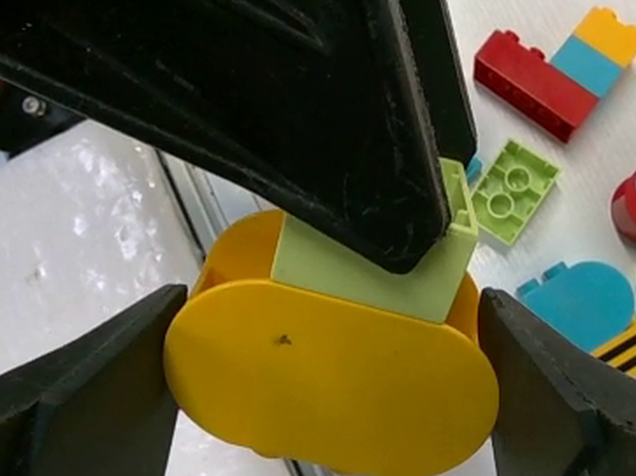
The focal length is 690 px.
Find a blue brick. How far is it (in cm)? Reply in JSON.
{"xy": [584, 64], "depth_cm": 34.2}
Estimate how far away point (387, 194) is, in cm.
10.3
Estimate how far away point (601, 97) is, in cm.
33.9
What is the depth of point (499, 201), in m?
0.351
